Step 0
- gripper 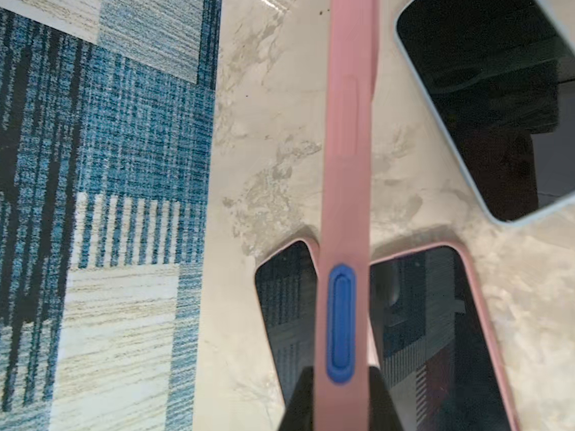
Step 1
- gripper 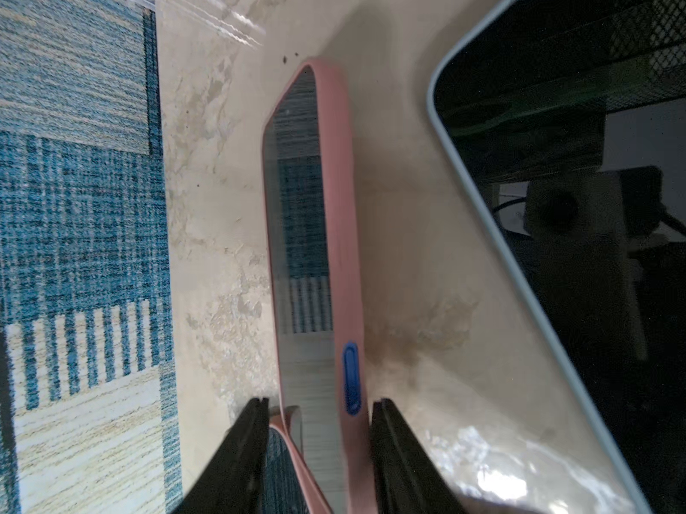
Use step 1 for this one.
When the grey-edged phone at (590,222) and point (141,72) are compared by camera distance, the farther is point (141,72).
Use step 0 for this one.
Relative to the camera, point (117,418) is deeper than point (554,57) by 269mm.
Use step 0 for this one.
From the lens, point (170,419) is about 447mm away.
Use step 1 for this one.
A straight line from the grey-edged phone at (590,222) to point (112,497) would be 434mm long.
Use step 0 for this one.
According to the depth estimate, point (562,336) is 147mm from the camera.
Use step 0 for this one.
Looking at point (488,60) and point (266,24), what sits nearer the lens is point (488,60).
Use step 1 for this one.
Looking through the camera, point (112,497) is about 283mm away.
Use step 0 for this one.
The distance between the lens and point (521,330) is 160mm.
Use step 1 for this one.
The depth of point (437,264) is 100mm.
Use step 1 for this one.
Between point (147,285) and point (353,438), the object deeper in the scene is point (147,285).
